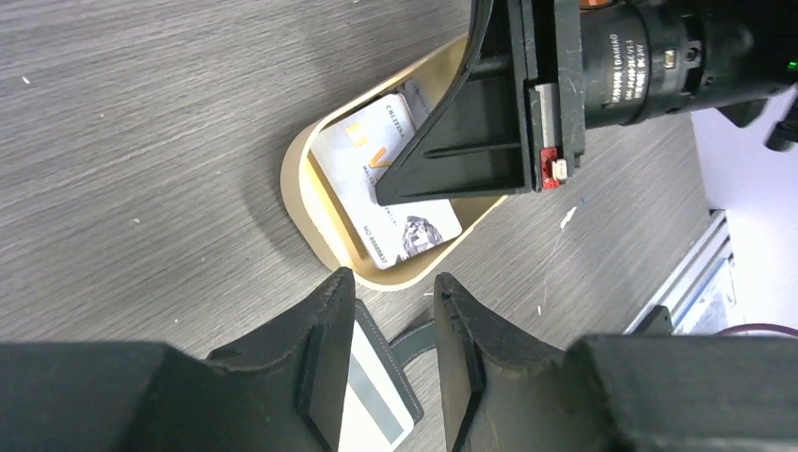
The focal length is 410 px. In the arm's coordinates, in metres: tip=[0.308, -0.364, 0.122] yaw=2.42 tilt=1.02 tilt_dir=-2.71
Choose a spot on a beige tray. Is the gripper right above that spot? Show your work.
Beige tray: pixel (325, 233)
Where the gripper would land: (296, 263)
Gap right in the picture: about 0.006 m
Gap up in the picture: about 0.017 m
Picture right, in the arm's axes = (cos(yaw), sin(yaw)) = (cos(2.42), sin(2.42)) = (-0.751, 0.661)
Picture up, in the arm's axes = (-sin(yaw), cos(yaw)) = (-0.661, -0.751)
Move = gap right * picture right + gap up * picture up = 0.006 * (-0.751, 0.661) + 0.017 * (-0.661, -0.751) = (-0.016, -0.009) m
New position = tip + move = (0.308, -0.364) + (-0.016, -0.009) = (0.292, -0.373) m
Distance to move = sqrt((-0.016)^2 + (-0.009)^2) = 0.018 m
Lined up (within 0.02 m)? 0.018 < 0.02, so yes
